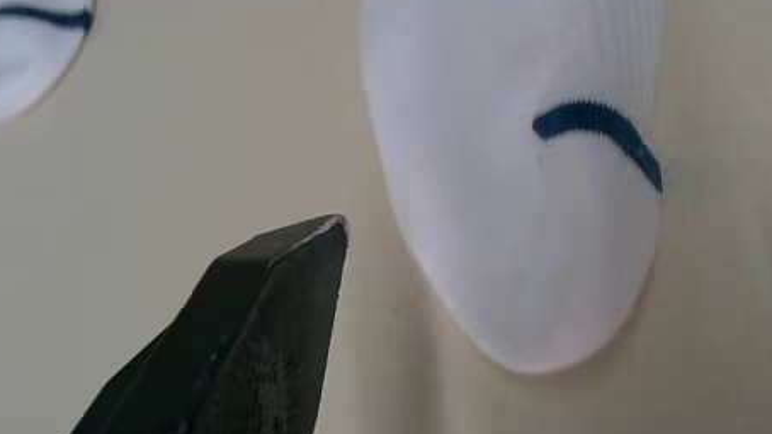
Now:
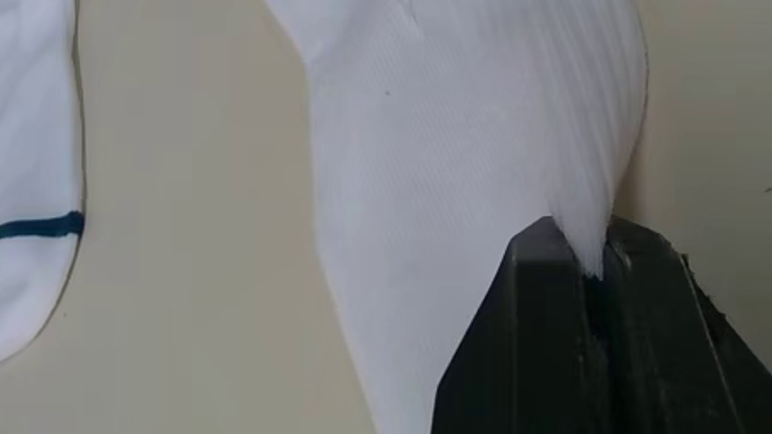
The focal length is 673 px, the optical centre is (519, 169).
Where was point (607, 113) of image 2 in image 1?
[605, 25]
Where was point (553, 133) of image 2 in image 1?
[564, 30]
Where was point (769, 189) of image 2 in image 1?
[700, 105]
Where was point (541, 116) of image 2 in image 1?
[557, 17]
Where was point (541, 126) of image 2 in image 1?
[555, 24]
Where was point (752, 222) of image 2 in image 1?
[684, 124]
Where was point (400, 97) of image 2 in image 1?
out of view
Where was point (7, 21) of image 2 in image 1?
out of view
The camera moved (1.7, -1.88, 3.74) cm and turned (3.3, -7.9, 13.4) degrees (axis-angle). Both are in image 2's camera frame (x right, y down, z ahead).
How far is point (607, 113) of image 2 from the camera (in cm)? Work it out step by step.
In image 1: (605, 25)
Lens distortion: small
With the camera's turn undone = (605, 25) rotated by (-3.3, 7.9, -13.4) degrees = (667, 35)
Shift in y = 35 - 113 = -78 px
Pixels from centre = 35 - 169 = -134 px
Depth = (focal length * move down - pixels from centre * move ahead) / shift = (673 * (-1.88) - (-134) * 3.74) / (-78) = (-1265.24 - (-501.16)) / (-78) = -764.08 / (-78) = 9.8 cm
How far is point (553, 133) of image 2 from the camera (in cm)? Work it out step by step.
In image 1: (564, 30)
Lens distortion: small
With the camera's turn undone = (564, 30) rotated by (-3.3, 7.9, -13.4) degrees = (627, 50)
Shift in y = 50 - 133 = -83 px
Pixels from centre = 50 - 169 = -119 px
Depth = (focal length * move down - pixels from centre * move ahead) / shift = (673 * (-1.88) - (-119) * 3.74) / (-83) = (-1265.24 - (-445.06)) / (-83) = -820.18 / (-83) = 9.9 cm
